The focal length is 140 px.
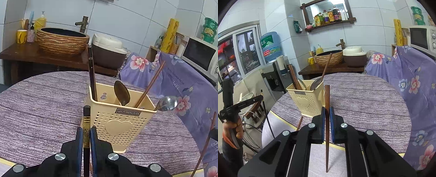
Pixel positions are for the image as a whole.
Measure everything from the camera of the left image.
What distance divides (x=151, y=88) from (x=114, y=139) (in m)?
0.767

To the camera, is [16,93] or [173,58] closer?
[16,93]

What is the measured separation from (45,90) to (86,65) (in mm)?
415

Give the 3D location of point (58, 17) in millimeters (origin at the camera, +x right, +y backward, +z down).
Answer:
(-414, -1013, -631)

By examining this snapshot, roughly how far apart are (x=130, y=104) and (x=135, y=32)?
115.1 cm

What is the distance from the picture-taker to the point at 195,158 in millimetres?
394

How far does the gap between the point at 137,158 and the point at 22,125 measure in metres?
0.324

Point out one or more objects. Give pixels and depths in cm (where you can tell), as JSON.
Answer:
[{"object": "brownish spoon", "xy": [122, 93], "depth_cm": 26.0}, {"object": "yellow mug", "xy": [22, 36], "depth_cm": 84.6}, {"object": "dark wooden counter", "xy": [24, 54], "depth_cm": 69.7}, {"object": "shiny metal spoon", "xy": [168, 104], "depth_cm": 25.7}, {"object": "woven-look basin", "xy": [63, 41], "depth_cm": 74.4}, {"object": "dark chopstick", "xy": [92, 74]}]

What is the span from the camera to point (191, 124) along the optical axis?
0.750m

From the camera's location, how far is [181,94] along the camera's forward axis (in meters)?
0.906

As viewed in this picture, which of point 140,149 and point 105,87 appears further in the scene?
point 140,149

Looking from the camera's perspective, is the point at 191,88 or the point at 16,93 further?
the point at 191,88

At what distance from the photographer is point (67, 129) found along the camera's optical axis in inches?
13.47

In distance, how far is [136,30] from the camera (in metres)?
1.264

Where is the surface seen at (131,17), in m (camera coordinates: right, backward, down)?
(0.244, -1.185, -0.689)

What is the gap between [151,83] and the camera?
31.5 centimetres

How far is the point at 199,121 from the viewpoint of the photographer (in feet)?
2.333

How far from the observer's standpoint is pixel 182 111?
0.839 m
